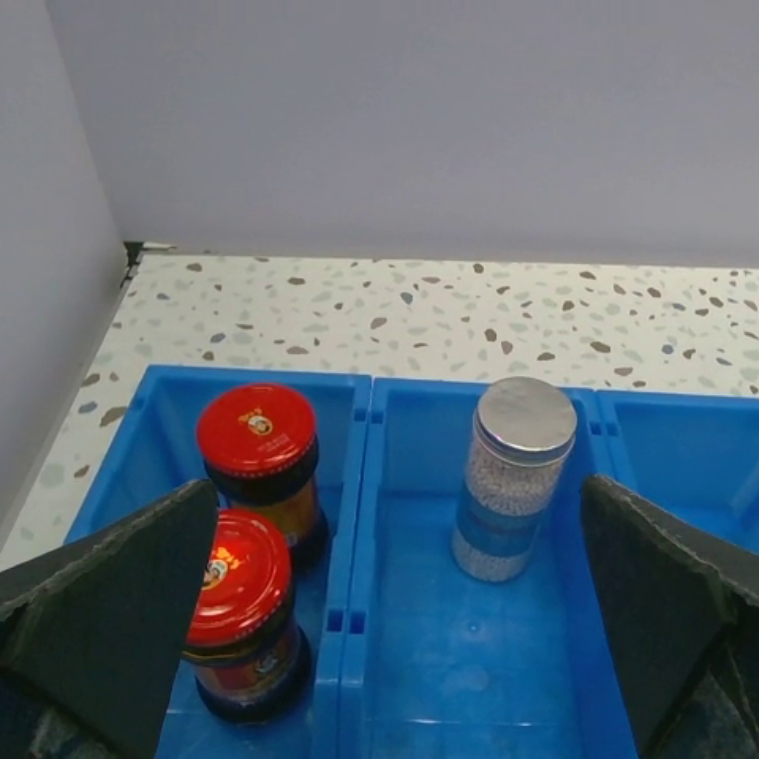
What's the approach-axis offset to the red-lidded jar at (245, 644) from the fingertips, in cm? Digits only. 1.8
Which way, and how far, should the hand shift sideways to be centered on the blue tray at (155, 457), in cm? 17.6 left
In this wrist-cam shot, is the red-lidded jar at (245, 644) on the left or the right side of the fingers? left
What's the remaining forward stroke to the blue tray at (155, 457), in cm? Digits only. 15.7
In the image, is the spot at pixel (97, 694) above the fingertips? no
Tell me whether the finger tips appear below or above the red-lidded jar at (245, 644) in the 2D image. above
